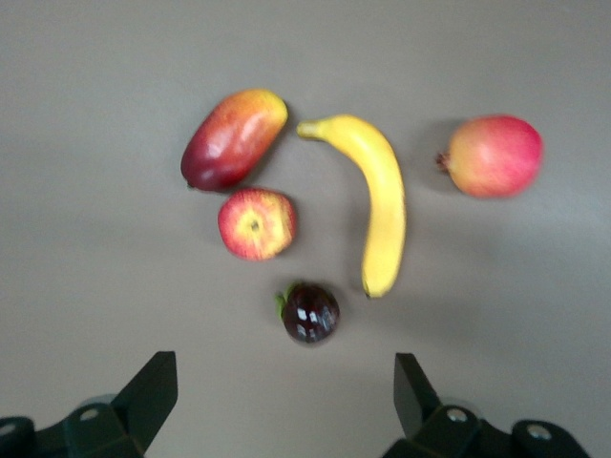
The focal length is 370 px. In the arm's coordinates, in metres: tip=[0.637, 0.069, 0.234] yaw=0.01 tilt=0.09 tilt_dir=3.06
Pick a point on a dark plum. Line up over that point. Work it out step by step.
Dark plum: pixel (308, 309)
Spot straight below the gripper: (318, 272)
Error right in the image ≈ -0.007 m
Error up in the image ≈ -0.028 m
Image right, in the arm's axes = (cos(yaw), sin(yaw)) = (cos(0.01), sin(0.01)) = (1.000, 0.010)
Image up, in the arm's axes = (-sin(yaw), cos(yaw)) = (-0.010, 1.000)
Move = error right × image right + error up × image up = -0.007 × (1.000, 0.010) + (-0.028) × (-0.010, 1.000) = (-0.007, -0.028) m
New position = tip + move = (0.637, 0.069) + (-0.007, -0.028) = (0.630, 0.041) m
Length of the move = √((-0.007)² + (-0.028)²) = 0.029 m
Lined up already (within 0.02 m)? 0.029 ≥ 0.02, so no
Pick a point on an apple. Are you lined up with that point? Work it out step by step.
Apple: pixel (258, 221)
Spot straight below the gripper: (318, 272)
Error right in the image ≈ -0.050 m
Error up in the image ≈ 0.060 m
Image right, in the arm's axes = (cos(yaw), sin(yaw)) = (cos(0.01), sin(0.01)) = (1.000, 0.010)
Image up, in the arm's axes = (-sin(yaw), cos(yaw)) = (-0.010, 1.000)
Move = error right × image right + error up × image up = -0.050 × (1.000, 0.010) + 0.060 × (-0.010, 1.000) = (-0.051, 0.059) m
New position = tip + move = (0.637, 0.069) + (-0.051, 0.059) = (0.586, 0.128) m
Length of the move = √((-0.051)² + 0.059²) = 0.078 m
Lined up (within 0.02 m)? 0.078 ≥ 0.02, so no
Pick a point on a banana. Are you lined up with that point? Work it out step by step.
Banana: pixel (357, 138)
Spot straight below the gripper: (318, 272)
Error right in the image ≈ 0.041 m
Error up in the image ≈ 0.136 m
Image right, in the arm's axes = (cos(yaw), sin(yaw)) = (cos(0.01), sin(0.01)) = (1.000, 0.010)
Image up, in the arm's axes = (-sin(yaw), cos(yaw)) = (-0.010, 1.000)
Move = error right × image right + error up × image up = 0.041 × (1.000, 0.010) + 0.136 × (-0.010, 1.000) = (0.040, 0.136) m
New position = tip + move = (0.637, 0.069) + (0.040, 0.136) = (0.677, 0.205) m
Length of the move = √(0.040² + 0.136²) = 0.142 m
Lined up (within 0.02 m)? 0.142 ≥ 0.02, so no
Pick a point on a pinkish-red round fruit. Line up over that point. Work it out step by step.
Pinkish-red round fruit: pixel (493, 157)
Spot straight below the gripper: (318, 272)
Error right in the image ≈ 0.153 m
Error up in the image ≈ 0.110 m
Image right, in the arm's axes = (cos(yaw), sin(yaw)) = (cos(0.01), sin(0.01)) = (1.000, 0.010)
Image up, in the arm's axes = (-sin(yaw), cos(yaw)) = (-0.010, 1.000)
Move = error right × image right + error up × image up = 0.153 × (1.000, 0.010) + 0.110 × (-0.010, 1.000) = (0.152, 0.112) m
New position = tip + move = (0.637, 0.069) + (0.152, 0.112) = (0.789, 0.181) m
Length of the move = √(0.152² + 0.112²) = 0.189 m
Lined up already (within 0.02 m)? 0.189 ≥ 0.02, so no
